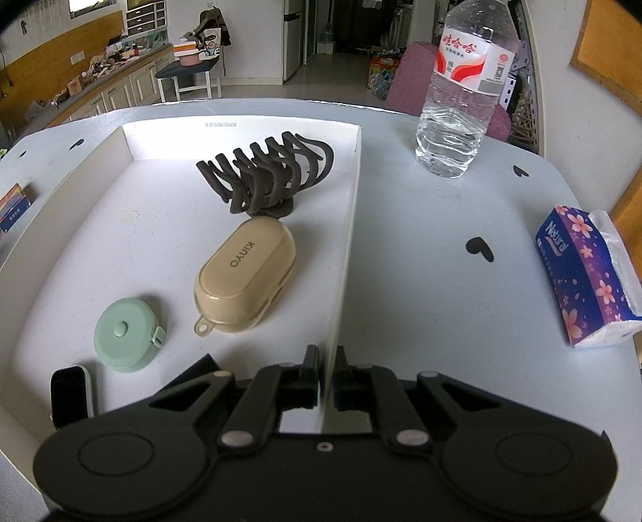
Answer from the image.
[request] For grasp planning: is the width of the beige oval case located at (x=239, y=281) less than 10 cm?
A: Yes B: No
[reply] A
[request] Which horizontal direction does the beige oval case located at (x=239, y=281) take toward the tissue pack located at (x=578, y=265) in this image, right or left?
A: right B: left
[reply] A
